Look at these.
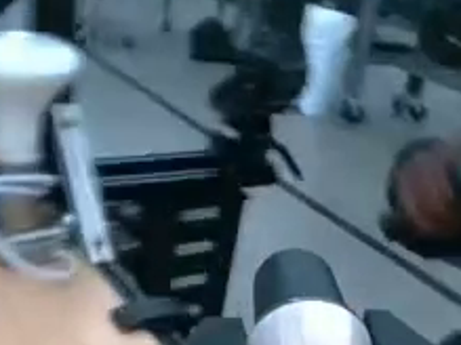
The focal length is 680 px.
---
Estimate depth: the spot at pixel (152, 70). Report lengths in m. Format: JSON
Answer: {"answer_m": 3.476}
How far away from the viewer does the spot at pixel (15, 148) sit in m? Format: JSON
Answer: {"answer_m": 0.565}
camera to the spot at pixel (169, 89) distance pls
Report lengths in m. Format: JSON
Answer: {"answer_m": 3.209}
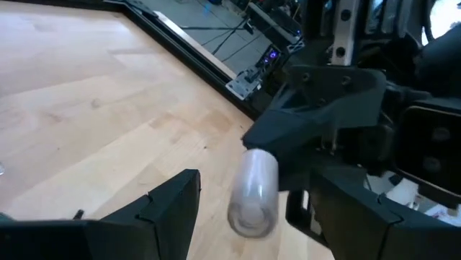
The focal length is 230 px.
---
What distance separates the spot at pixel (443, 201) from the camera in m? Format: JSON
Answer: {"answer_m": 0.129}
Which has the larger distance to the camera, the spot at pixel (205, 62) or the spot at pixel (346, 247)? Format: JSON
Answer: {"answer": "spot at pixel (205, 62)"}
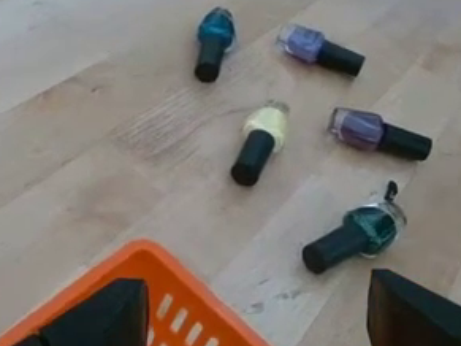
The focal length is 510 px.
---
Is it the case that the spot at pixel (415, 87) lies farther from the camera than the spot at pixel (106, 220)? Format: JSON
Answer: {"answer": true}
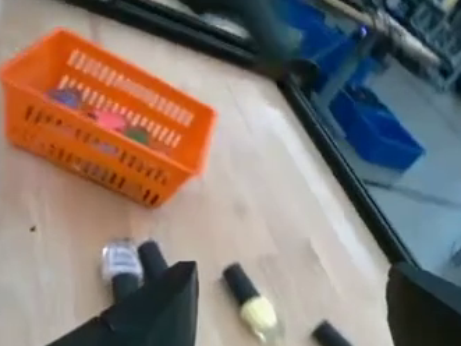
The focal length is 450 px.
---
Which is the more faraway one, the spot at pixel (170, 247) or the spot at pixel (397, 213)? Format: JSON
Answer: {"answer": "spot at pixel (397, 213)"}
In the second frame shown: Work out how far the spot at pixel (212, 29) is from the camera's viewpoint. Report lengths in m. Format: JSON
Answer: {"answer_m": 4.226}
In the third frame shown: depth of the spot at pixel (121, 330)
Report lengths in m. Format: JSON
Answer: {"answer_m": 0.080}
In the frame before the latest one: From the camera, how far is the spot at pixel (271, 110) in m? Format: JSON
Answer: {"answer_m": 0.302}
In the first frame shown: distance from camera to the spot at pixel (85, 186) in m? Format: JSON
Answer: {"answer_m": 0.606}
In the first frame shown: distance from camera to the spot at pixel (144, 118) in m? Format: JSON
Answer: {"answer_m": 2.863}
